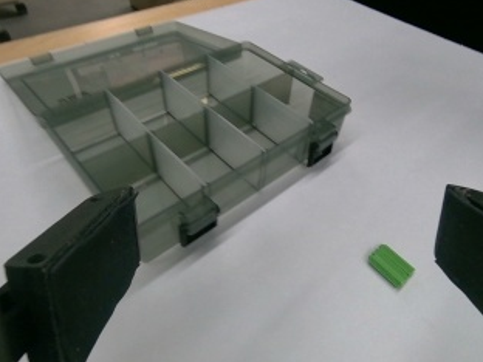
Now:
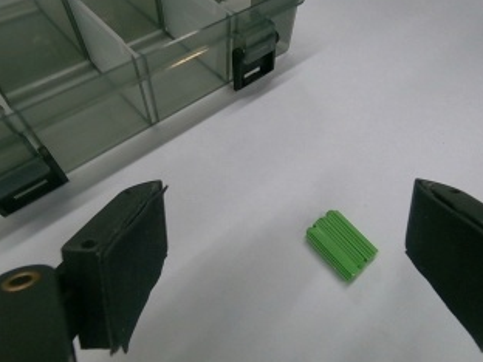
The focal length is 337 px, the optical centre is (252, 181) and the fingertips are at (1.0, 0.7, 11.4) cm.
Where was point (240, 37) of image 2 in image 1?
[315, 136]
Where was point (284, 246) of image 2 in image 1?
[354, 267]
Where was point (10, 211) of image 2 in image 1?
[187, 242]
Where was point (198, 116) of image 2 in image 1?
[285, 185]
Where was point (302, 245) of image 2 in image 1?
[366, 266]
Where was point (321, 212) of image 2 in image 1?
[375, 245]
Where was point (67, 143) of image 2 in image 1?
[221, 202]
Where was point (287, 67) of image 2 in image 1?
[337, 150]
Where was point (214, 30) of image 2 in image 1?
[302, 133]
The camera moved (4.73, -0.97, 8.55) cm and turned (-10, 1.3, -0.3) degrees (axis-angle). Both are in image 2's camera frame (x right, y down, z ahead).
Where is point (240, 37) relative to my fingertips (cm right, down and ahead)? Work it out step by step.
Match in image 1: (315, 136)
Lens distortion: small
With the camera's turn undone = (315, 136) rotated by (10, -1.3, 0.3) degrees = (310, 75)
Shift in x = 310 - 240 = 70 px
Pixels from centre = 310 - 252 = 58 px
Depth = (focal length * move right - pixels from centre * move ahead) / shift = (337 * 4.73 - 58 * 8.55) / 70 = (1594.01 - 495.9) / 70 = 1098.11 / 70 = 15.7 cm
Right of the camera = (x - centre x) * depth / focal length = (240 - 252) * 15.7 / 337 = -0.6 cm
Down from the camera = (y - centre y) * depth / focal length = (37 - 181) * 15.7 / 337 = -6.7 cm
From the fingertips = (right, down, depth) - fingertips = (-0.6, -6.7, 15.7) - (1.0, 0.7, 11.4) = (-1.6, -7.4, 4.3) cm
Between the fingers? no
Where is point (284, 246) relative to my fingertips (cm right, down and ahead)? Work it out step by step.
Match in image 1: (354, 267)
Lens distortion: small
With the camera's turn undone = (354, 267) rotated by (10, -1.3, 0.3) degrees = (343, 207)
Shift in x = 343 - 284 = 59 px
Pixels from centre = 343 - 252 = 91 px
Depth = (focal length * move right - pixels from centre * move ahead) / shift = (337 * 4.73 - 91 * 8.55) / 59 = (1594.01 - 778.05) / 59 = 815.96 / 59 = 13.8 cm
Right of the camera = (x - centre x) * depth / focal length = (284 - 252) * 13.8 / 337 = 1.3 cm
Down from the camera = (y - centre y) * depth / focal length = (246 - 181) * 13.8 / 337 = 2.7 cm
From the fingertips = (right, down, depth) - fingertips = (1.3, 2.7, 13.8) - (1.0, 0.7, 11.4) = (0.3, 2.0, 2.4) cm
Between the fingers? no
